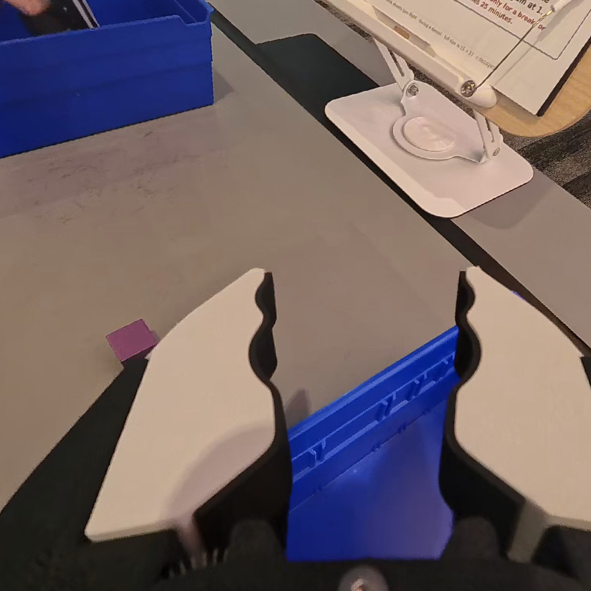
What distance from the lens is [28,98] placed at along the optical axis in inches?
16.89

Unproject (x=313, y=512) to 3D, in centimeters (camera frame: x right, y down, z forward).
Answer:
(1.4, 13.5, 27.1)

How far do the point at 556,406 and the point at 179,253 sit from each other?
358 millimetres

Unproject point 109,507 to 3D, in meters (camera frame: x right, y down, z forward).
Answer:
(-0.026, 0.031, 0.070)

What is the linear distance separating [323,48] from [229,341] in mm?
630

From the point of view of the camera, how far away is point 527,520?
58 millimetres

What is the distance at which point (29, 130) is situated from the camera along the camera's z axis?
455 mm

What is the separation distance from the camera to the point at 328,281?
37.7cm

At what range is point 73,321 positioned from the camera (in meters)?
0.357

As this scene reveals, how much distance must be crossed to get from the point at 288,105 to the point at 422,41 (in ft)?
0.721

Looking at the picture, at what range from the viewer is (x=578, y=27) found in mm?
254

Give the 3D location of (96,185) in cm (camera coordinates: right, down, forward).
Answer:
(-17.8, -10.3, 44.4)

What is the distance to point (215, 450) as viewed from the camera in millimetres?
75

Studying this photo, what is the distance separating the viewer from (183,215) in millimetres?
421

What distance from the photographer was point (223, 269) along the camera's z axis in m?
0.385
